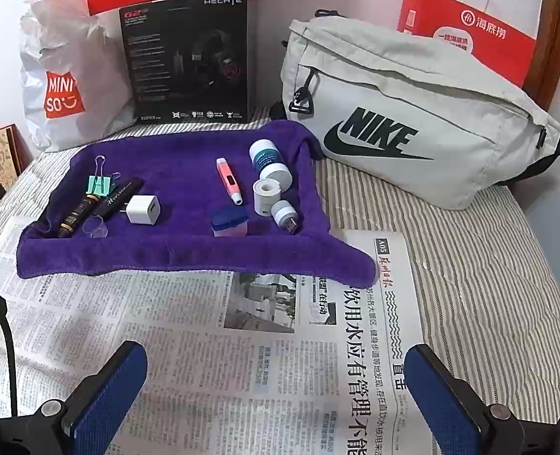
Input: Is pixel x=111, y=226 nearer to the point the photo was taken from than the newspaper at x=221, y=415? Write 1 for yes and 0 for no.
Output: 0
Input: Pick the nearer of pixel x=487, y=295 and pixel x=66, y=415.
Output: pixel x=66, y=415
Input: whats closer to the camera pixel x=156, y=391 or pixel x=396, y=198
Output: pixel x=156, y=391
Input: If you measured straight from pixel x=138, y=449 to the newspaper at x=221, y=415 with a ruler, what would you get?
Output: around 7.3 centimeters
Input: Looking at this photo, what's the depth of pixel x=138, y=449?
Output: around 16.0 centimeters
Input: Less than 31 centimeters between the lens and pixel x=295, y=426? Write 1 for yes and 0 for no.
Output: 1
